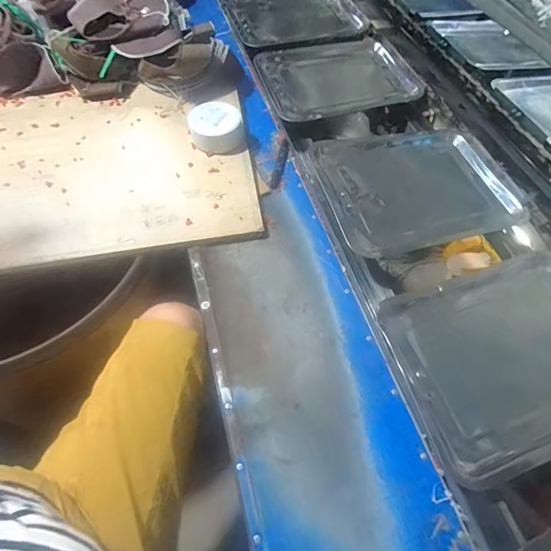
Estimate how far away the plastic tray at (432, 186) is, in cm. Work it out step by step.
Opposite edges: (331, 207), (499, 164)
Physical span ≈ 31.8 cm
Span in pixels = √((499 − 331)² + (207 − 164)²) = 173 px
Focal length ≈ 380 px
Distance = focal length × physical span / span in pixels = 380 × 31.8 / 173 = 69.8 cm
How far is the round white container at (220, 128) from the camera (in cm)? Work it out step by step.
Opposite edges: (188, 128), (245, 128)
Physical span ≈ 11.5 cm
Span in pixels = 245 − 188 = 57 px
Distance = focal length × physical span / span in pixels = 380 × 11.5 / 57 = 76.7 cm
